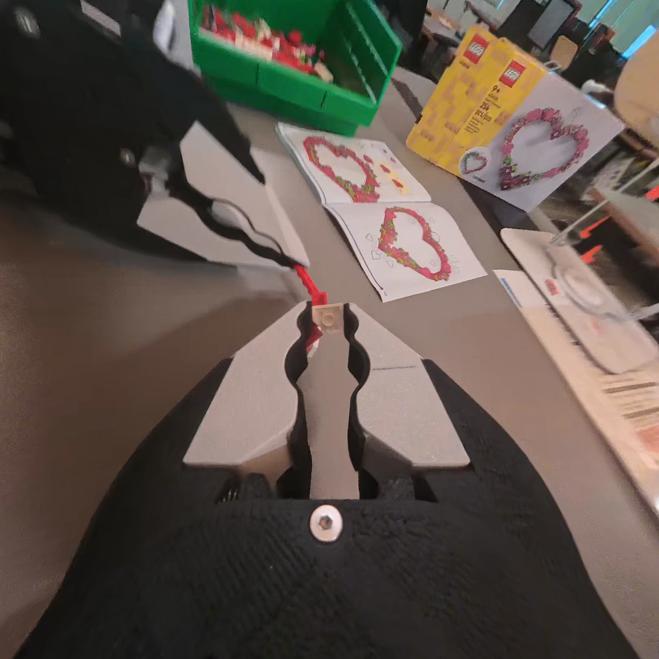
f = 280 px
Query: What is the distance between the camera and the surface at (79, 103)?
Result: approx. 0.113 m
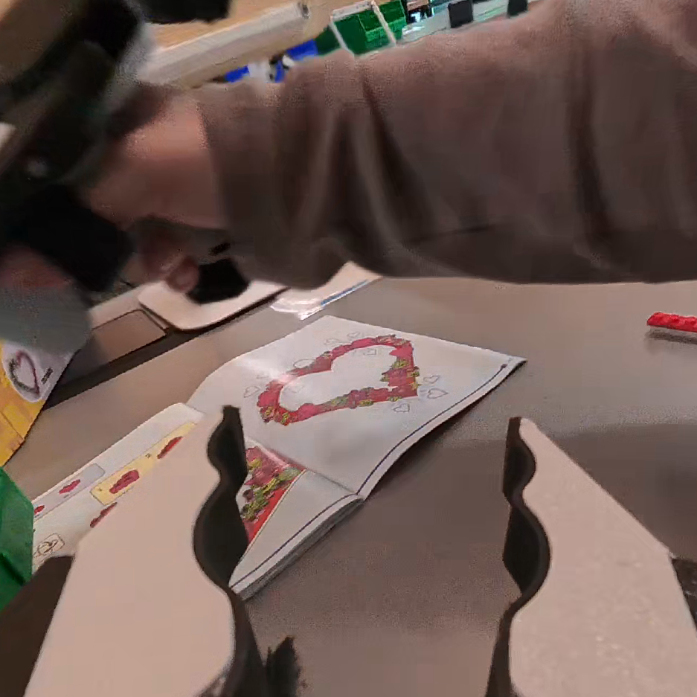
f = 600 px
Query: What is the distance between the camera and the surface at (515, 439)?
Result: approx. 0.122 m
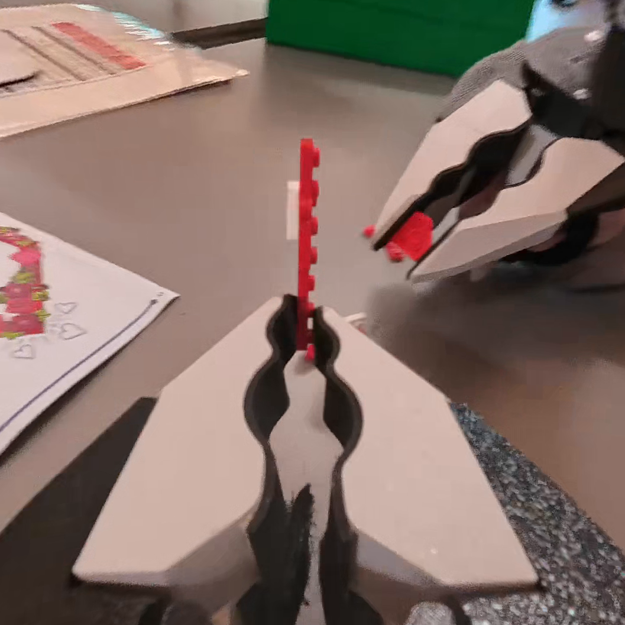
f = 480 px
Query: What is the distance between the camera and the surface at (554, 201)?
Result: approx. 0.194 m
